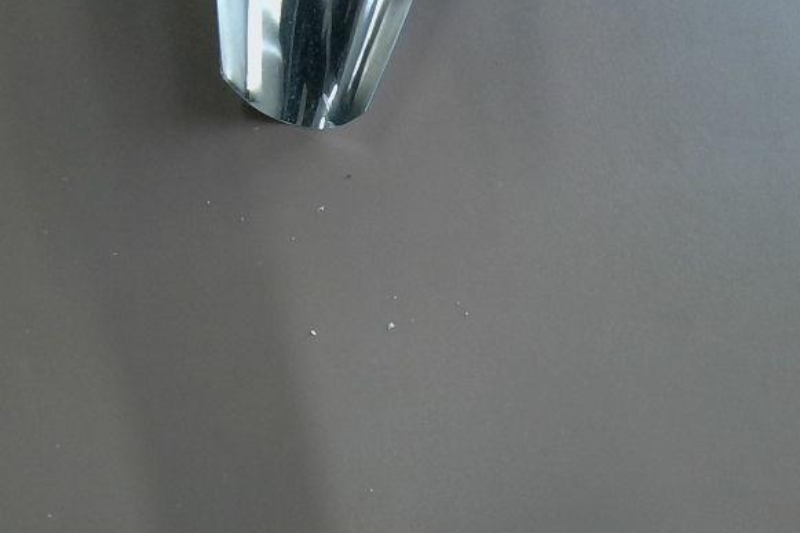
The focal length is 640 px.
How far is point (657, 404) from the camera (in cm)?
32.2
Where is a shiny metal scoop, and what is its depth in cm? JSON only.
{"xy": [320, 15], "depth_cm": 28.5}
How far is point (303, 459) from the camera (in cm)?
32.9
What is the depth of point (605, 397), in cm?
32.2
